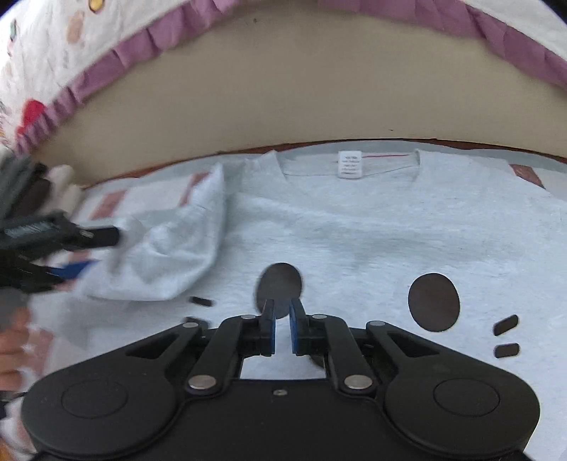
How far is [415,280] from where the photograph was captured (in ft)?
0.571

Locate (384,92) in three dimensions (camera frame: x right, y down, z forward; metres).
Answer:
(0.123, -0.181, 0.258)

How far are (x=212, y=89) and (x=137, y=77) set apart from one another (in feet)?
0.385

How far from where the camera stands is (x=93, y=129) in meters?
0.356

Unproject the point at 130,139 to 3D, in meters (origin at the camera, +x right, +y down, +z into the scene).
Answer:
(-0.249, -0.181, 0.374)

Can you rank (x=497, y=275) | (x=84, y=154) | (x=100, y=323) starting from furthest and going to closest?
(x=84, y=154)
(x=100, y=323)
(x=497, y=275)

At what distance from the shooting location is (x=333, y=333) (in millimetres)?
87

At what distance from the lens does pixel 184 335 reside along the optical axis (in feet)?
0.270

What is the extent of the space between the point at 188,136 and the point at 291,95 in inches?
6.54

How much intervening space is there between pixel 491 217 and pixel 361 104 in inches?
7.74

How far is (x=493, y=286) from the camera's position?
15.0 cm

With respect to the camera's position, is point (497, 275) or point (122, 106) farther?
point (122, 106)

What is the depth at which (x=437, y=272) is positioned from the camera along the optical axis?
17.3cm

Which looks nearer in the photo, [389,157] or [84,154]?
[389,157]

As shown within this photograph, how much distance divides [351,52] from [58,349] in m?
0.432

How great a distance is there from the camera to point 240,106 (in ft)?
1.029

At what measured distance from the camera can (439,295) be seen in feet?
0.531
